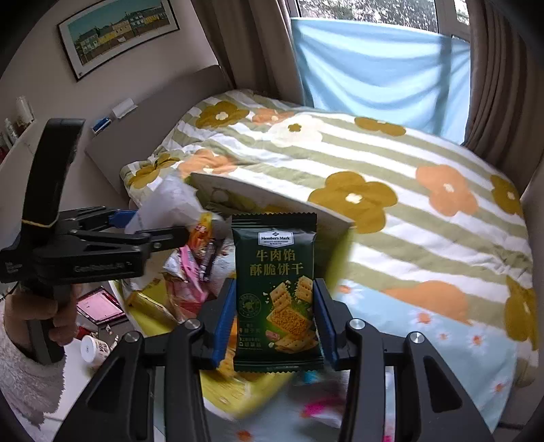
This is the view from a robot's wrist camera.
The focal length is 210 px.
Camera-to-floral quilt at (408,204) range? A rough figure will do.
~57 cm

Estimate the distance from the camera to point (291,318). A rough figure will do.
~12 cm

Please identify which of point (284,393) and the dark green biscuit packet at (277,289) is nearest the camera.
the dark green biscuit packet at (277,289)

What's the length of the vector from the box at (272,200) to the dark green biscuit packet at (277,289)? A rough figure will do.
~19 cm

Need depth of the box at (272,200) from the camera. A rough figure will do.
~29 cm

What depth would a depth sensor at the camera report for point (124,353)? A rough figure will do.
~6 cm

